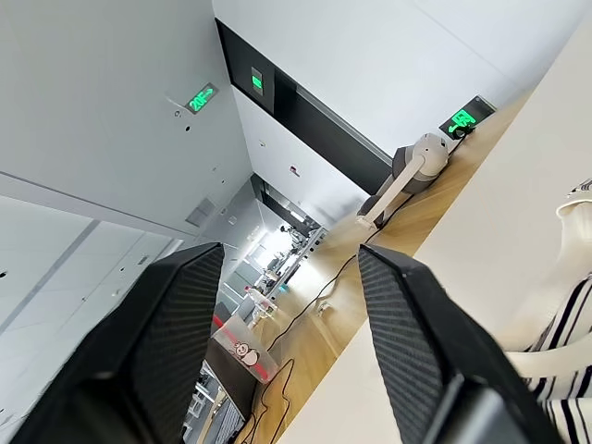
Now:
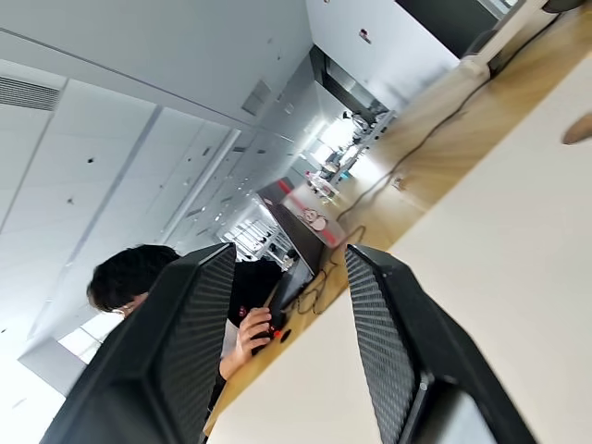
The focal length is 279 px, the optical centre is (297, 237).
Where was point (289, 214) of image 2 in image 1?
[221, 348]
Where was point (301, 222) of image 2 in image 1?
[232, 357]
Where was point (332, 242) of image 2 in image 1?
[265, 378]
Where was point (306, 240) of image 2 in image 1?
[237, 378]
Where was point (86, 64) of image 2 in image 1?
[24, 185]
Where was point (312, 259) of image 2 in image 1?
[243, 400]
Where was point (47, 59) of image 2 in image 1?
out of view
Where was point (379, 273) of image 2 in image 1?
on the gripper
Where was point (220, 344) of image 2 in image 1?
on the gripper
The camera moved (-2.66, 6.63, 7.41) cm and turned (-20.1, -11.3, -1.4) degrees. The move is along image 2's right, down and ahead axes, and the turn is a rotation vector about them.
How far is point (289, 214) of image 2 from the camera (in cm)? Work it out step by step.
In image 1: (221, 348)
Lens distortion: small
Without the rotation = (221, 348) rotated by (20.1, 11.3, 1.4) degrees = (280, 242)
Shift in y = 242 - 214 = 28 px
Pixels from centre = 242 - 237 = 5 px
Depth = (focal length * move down - pixels from centre * move ahead) / shift = (279 * 6.63 - 5 * 7.41) / 28 = (1849.77 - 37.05) / 28 = 1812.72 / 28 = 64.7 cm
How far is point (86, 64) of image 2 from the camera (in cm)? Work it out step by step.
In image 1: (24, 185)
Lens distortion: small
Without the rotation = (24, 185) rotated by (20.1, 11.3, 1.4) degrees = (92, 84)
Shift in y = 84 - 64 = 20 px
Pixels from centre = 84 - 237 = -153 px
Depth = (focal length * move down - pixels from centre * move ahead) / shift = (279 * 6.63 - (-153) * 7.41) / 20 = (1849.77 - (-1133.73)) / 20 = 2983.5 / 20 = 149.2 cm
